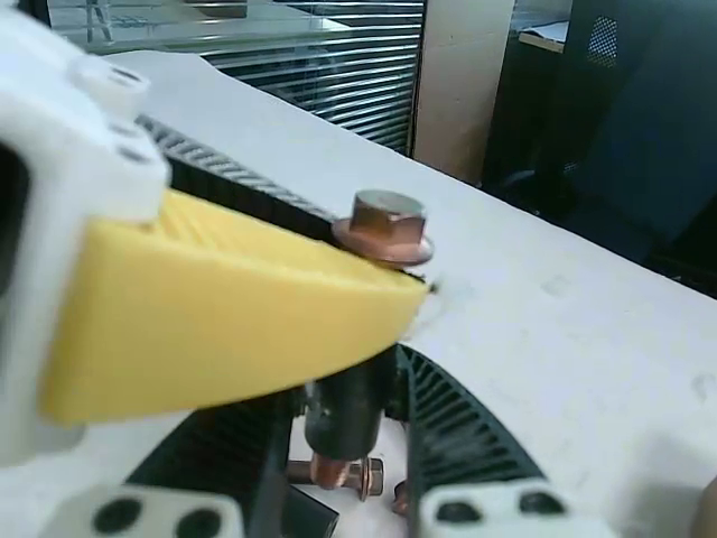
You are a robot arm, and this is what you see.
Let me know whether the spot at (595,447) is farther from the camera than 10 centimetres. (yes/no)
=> Yes
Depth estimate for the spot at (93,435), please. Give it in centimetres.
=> 22.7 centimetres
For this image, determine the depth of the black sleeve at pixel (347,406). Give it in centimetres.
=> 11.8 centimetres
